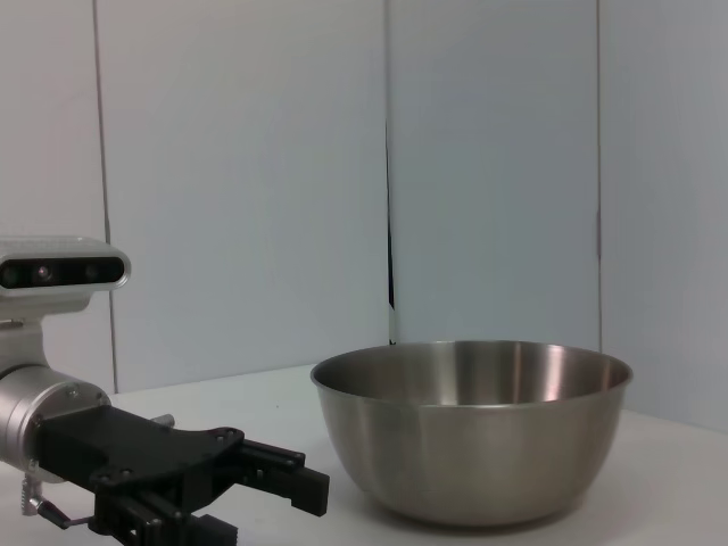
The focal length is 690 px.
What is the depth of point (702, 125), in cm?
61.2
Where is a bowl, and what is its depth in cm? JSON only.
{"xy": [458, 432], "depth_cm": 41.3}
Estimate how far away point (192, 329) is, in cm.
86.9
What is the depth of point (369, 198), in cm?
99.8
